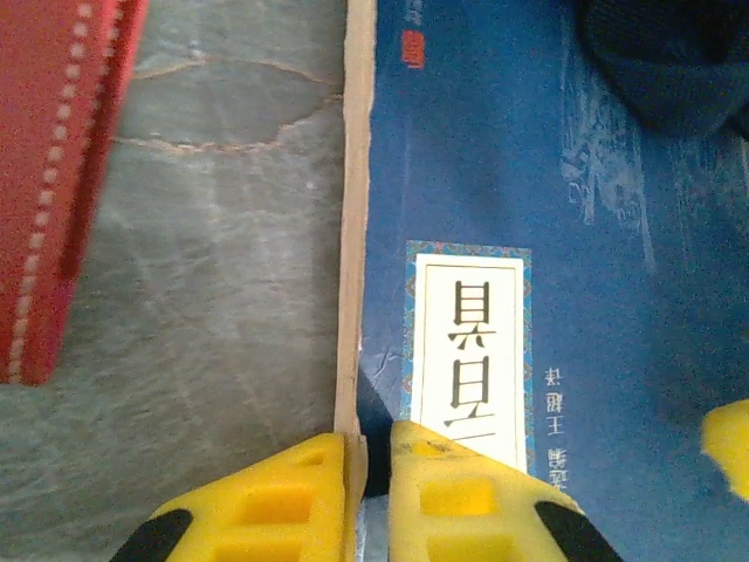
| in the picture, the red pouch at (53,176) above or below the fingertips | above |
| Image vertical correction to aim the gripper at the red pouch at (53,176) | up |
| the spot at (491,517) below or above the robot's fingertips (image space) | below |
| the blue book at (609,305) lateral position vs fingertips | right 6.4 centimeters |
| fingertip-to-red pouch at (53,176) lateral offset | left 4.5 centimeters |
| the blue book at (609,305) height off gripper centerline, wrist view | up 1.2 centimeters |
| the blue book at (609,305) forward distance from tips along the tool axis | 4.1 centimeters |
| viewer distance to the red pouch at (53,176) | 6.3 centimeters |
